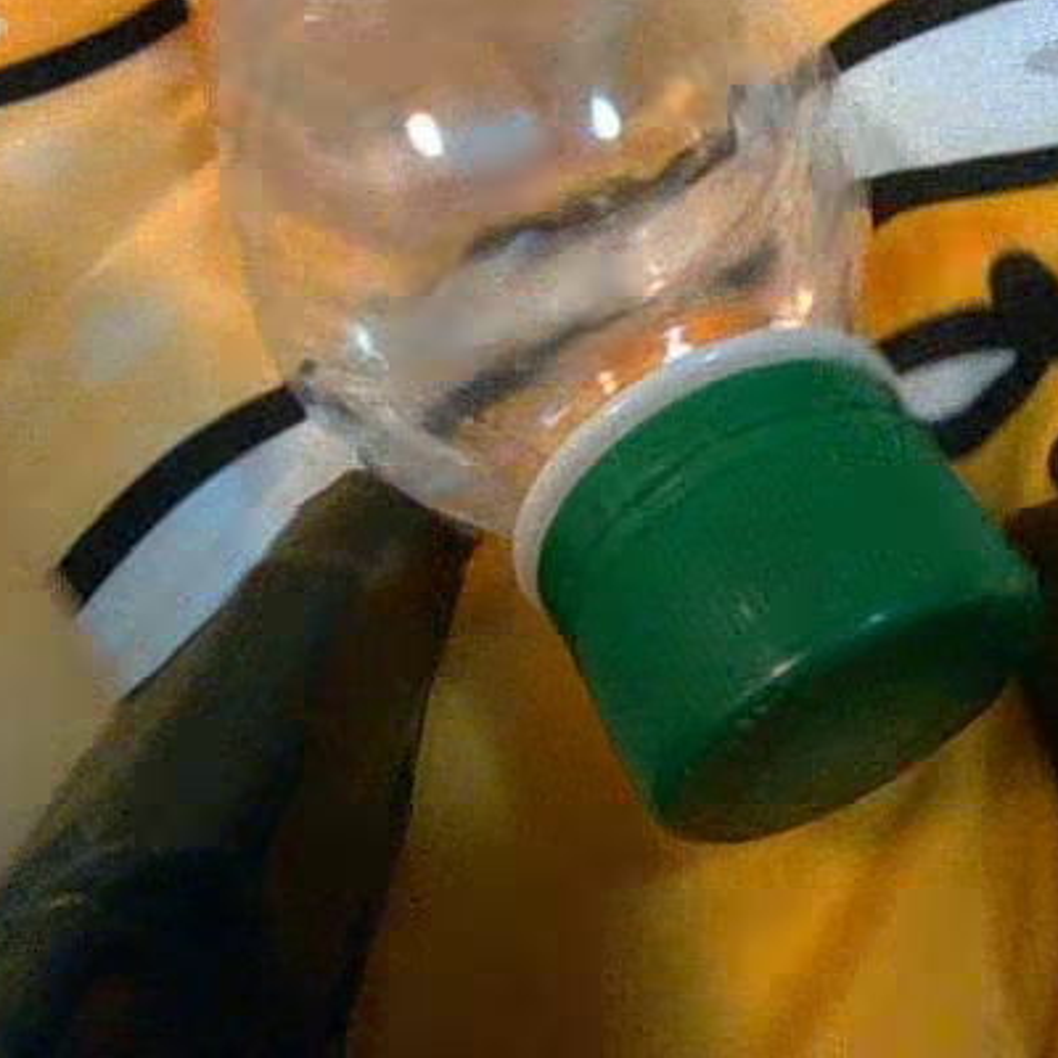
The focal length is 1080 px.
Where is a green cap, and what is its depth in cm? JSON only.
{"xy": [784, 588], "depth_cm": 6.6}
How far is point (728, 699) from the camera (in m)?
0.065
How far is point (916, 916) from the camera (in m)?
0.084
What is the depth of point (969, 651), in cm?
7.2
